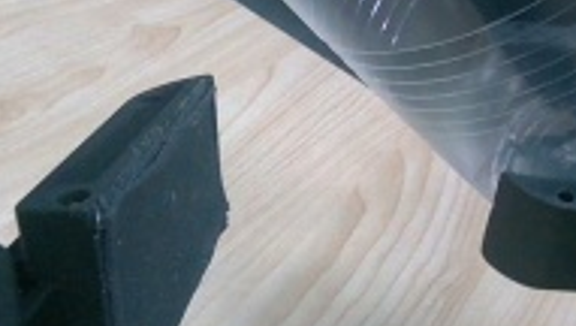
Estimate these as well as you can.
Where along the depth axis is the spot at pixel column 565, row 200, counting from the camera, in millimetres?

115mm.

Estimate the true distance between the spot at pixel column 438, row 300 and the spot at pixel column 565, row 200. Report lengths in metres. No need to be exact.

0.23m.

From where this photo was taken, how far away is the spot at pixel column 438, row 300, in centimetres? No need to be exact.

33cm.

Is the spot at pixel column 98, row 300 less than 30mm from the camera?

No.

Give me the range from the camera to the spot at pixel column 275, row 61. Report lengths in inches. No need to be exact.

17in.

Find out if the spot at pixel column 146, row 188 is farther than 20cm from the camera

No.

